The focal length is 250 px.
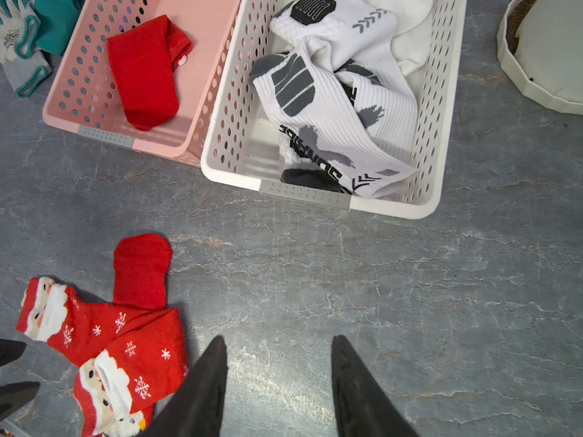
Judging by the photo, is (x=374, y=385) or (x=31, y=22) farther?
(x=31, y=22)

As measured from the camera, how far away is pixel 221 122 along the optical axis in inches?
9.91

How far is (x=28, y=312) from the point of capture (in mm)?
325

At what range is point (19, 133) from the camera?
1.274 feet

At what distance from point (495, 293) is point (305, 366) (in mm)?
204

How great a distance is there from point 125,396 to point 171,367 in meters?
0.069

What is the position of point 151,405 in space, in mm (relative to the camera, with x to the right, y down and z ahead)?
(-165, 203, 281)

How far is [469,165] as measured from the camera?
0.278 m

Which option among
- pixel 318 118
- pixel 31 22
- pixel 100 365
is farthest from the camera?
pixel 31 22

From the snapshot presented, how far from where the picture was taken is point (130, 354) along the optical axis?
0.282 m

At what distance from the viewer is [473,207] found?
27.1 centimetres

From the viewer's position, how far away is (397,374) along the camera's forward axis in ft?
0.851

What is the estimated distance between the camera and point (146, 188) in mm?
334

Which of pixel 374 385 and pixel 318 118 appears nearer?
pixel 374 385

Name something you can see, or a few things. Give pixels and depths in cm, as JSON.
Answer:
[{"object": "white basket", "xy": [399, 209], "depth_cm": 20.1}]

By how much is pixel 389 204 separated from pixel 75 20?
561 mm

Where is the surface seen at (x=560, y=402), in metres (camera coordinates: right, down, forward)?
(0.240, 0.154, 0.239)

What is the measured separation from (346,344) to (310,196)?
13.8 centimetres
